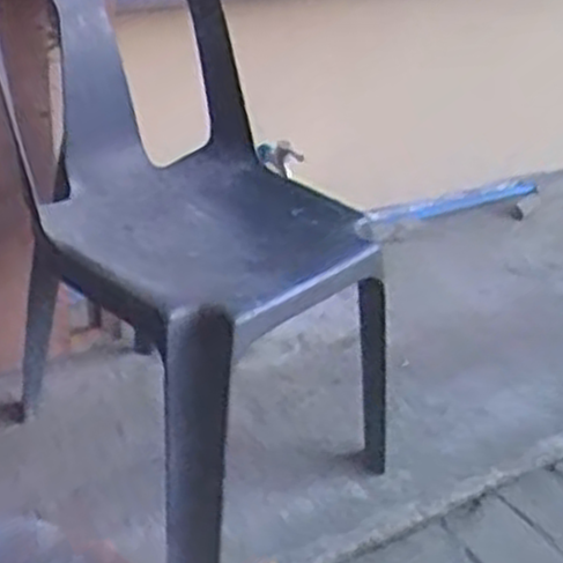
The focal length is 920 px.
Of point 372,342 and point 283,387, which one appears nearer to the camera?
point 372,342

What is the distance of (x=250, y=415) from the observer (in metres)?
1.51

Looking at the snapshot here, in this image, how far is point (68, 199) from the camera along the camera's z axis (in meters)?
1.26

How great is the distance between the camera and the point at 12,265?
137.4 centimetres

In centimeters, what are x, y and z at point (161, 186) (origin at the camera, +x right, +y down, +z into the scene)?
(-16.9, -13.3, 130.1)

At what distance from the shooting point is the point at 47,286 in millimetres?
1384

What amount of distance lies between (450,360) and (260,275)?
27.19 inches

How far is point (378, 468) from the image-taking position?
1.40 meters

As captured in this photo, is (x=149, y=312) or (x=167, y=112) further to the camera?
(x=167, y=112)

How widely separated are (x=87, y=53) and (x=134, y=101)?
0.10m

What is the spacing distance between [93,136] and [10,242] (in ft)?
0.70

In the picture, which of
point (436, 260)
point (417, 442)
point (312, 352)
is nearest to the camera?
point (417, 442)

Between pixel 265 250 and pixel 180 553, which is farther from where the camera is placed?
pixel 265 250

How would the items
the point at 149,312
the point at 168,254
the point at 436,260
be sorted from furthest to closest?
the point at 436,260
the point at 168,254
the point at 149,312

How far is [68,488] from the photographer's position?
139.9 cm

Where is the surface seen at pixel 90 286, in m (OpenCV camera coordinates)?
(-0.224, 0.005, 1.100)

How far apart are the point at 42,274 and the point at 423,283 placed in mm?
814

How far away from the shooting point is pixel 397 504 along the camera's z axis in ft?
4.47

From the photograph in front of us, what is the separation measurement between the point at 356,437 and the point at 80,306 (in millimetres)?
520

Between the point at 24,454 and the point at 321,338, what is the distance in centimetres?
53.1

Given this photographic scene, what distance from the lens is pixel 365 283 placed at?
48.18 inches

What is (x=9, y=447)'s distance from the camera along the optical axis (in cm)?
144.7

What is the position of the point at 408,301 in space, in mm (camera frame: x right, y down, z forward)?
(251, 39, 1818)
